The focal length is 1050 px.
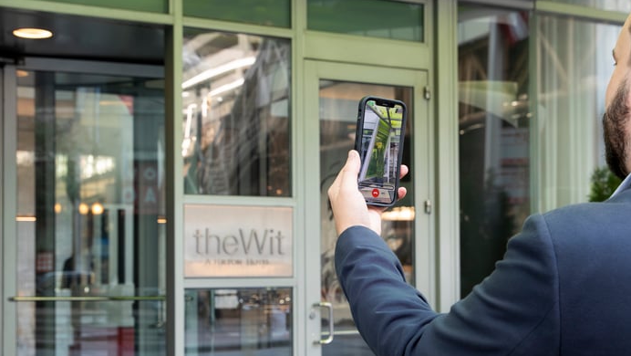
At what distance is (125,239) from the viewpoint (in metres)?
7.47

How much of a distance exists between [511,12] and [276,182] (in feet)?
6.96

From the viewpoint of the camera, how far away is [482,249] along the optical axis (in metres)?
7.08

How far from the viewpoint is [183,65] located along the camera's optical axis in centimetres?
627

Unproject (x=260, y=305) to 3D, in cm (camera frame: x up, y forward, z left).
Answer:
(-77, 636, 33)

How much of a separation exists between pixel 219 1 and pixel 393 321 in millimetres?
5289

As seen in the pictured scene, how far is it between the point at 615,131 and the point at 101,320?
640 centimetres

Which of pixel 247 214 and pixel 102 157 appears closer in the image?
pixel 247 214

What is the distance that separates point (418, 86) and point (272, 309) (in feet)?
5.85

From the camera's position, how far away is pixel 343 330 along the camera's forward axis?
6.59 meters

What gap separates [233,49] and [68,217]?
6.09 feet

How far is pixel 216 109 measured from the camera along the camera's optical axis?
6378 mm

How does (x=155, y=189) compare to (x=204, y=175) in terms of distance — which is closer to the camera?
(x=204, y=175)

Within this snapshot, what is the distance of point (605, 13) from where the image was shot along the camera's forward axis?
24.7ft

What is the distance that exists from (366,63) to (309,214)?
3.46 feet

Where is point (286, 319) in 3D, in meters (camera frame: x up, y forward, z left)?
(-0.87, 6.43, 0.18)

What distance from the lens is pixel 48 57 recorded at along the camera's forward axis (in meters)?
7.27

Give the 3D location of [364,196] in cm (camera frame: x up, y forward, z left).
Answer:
(-3, 150, -7)

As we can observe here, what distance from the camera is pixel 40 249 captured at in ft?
23.6

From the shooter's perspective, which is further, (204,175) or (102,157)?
(102,157)

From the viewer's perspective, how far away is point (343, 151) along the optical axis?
6663mm
